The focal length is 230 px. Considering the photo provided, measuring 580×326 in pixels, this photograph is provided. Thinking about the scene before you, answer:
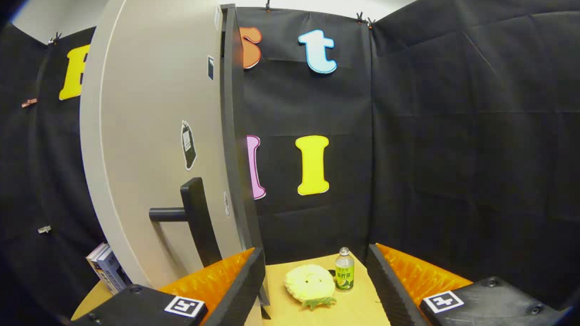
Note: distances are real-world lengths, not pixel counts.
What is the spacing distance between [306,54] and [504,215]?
989mm

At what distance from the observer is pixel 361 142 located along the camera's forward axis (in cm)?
95.4

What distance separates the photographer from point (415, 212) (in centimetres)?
76.8

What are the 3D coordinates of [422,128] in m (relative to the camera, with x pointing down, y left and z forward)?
(-0.135, -0.458, 0.708)

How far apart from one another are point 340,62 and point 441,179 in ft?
2.25

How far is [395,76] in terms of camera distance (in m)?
0.80

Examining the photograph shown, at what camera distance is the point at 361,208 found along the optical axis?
0.99 metres

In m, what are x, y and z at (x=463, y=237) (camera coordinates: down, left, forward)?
(0.283, -0.537, 0.550)

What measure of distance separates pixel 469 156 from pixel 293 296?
0.70 meters

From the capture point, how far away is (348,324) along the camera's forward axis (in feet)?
1.47

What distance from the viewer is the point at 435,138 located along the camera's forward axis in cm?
65.8

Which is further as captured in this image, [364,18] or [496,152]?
[364,18]

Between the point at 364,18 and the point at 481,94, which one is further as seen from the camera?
the point at 364,18

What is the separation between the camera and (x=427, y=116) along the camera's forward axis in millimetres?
678

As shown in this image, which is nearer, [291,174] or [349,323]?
[349,323]

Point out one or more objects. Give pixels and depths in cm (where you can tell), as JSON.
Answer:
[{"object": "shoe cabinet door", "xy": [152, 121]}, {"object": "small green-labelled bottle", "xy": [344, 270], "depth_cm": 57.6}, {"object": "yellow plush slipper", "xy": [310, 285], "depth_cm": 57.8}]

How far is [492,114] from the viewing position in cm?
43.5

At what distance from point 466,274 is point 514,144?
500mm
